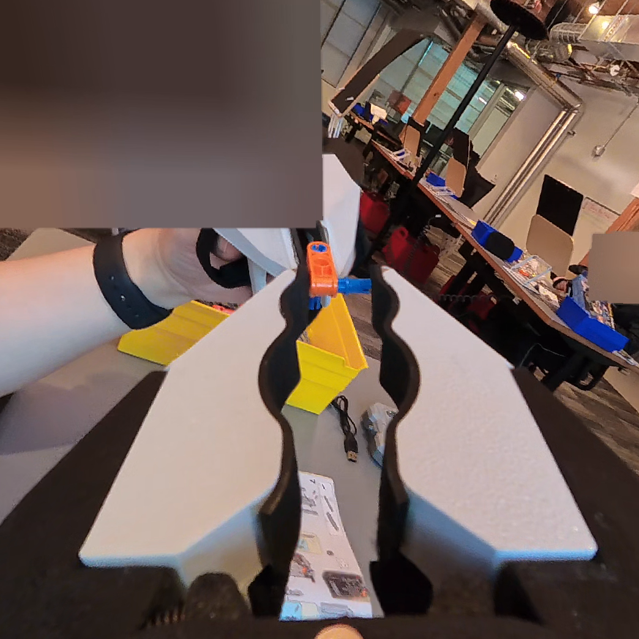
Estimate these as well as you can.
- Would the building booklet at (323, 547) be farther from the viewpoint than the yellow bin at (326, 369)? Answer in JSON.
- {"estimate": false}
- Please tell me the depth of the spot at pixel (557, 322) as seen from the camera. (in mm) Answer in JSON.
- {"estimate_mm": 2230}
- I'd like the distance from the camera to the spot at pixel (401, 351). (in mm) Answer in JSON.
- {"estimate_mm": 100}
- In this image, which is closer: the spot at pixel (162, 556) or the spot at pixel (462, 388)? Answer in JSON.
- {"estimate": "spot at pixel (162, 556)"}
- Distance of the building booklet at (323, 547) relative to the spot at pixel (416, 419)? (in mm) Answer in JSON.
- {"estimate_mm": 443}
- ok so the spot at pixel (259, 383) and the spot at pixel (219, 292), which one is further away from the camera in this shot
Answer in JSON.
- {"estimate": "spot at pixel (219, 292)"}
